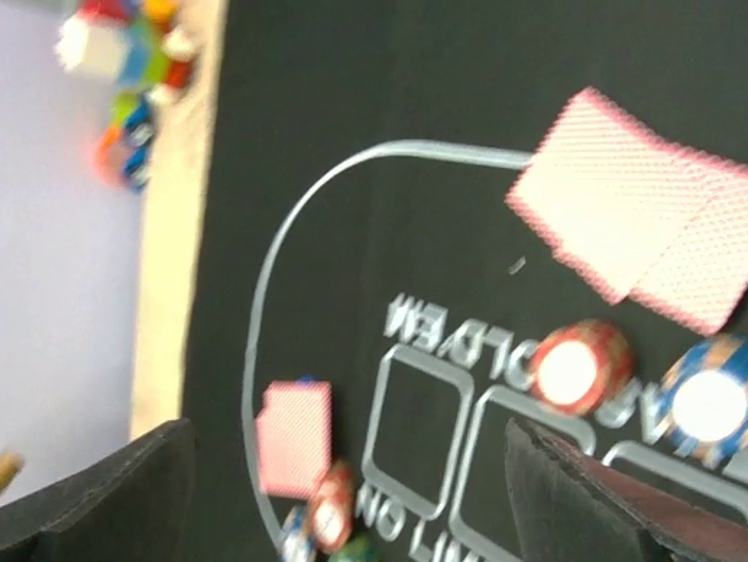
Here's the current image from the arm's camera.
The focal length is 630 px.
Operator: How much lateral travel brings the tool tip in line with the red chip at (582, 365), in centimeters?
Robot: From here, 11.1 centimeters to the right.
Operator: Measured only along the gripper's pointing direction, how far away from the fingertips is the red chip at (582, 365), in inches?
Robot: Roughly 4.6 inches ahead of the tips.
